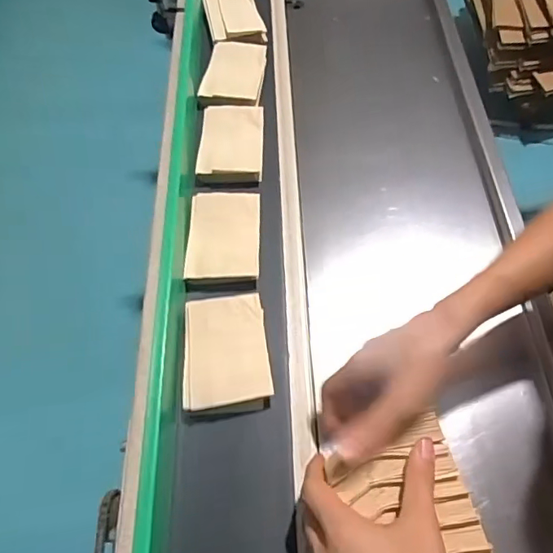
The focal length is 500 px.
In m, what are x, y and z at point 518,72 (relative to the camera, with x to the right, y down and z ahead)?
(0.776, -0.657, 1.451)

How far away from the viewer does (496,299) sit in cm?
36.0

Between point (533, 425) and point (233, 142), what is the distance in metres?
0.445

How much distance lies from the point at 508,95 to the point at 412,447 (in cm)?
147.9

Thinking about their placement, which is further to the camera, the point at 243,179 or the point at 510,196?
the point at 510,196

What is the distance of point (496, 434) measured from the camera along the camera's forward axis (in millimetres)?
448

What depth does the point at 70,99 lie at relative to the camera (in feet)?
7.200

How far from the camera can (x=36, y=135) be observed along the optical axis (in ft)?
7.431

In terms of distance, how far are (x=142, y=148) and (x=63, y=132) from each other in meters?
0.325

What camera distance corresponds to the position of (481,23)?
169.8 cm

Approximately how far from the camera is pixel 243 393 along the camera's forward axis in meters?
0.470

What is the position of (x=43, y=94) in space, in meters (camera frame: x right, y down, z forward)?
(-0.953, -0.772, 2.207)

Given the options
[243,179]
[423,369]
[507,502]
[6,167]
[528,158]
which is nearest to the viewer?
[423,369]

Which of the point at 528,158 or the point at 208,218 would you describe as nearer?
the point at 208,218

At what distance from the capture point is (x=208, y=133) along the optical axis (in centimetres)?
60.6

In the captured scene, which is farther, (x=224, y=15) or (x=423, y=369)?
(x=224, y=15)

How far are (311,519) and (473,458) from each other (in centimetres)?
16.5

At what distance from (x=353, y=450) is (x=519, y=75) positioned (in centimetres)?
151.9

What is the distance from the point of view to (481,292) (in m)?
0.365

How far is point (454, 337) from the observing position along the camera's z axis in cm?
36.2

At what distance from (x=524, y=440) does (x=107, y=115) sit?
2.269 m

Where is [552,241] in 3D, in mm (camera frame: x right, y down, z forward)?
(214, -27, 357)

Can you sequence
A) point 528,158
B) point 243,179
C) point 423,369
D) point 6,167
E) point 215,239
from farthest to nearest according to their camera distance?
point 6,167 → point 528,158 → point 243,179 → point 215,239 → point 423,369
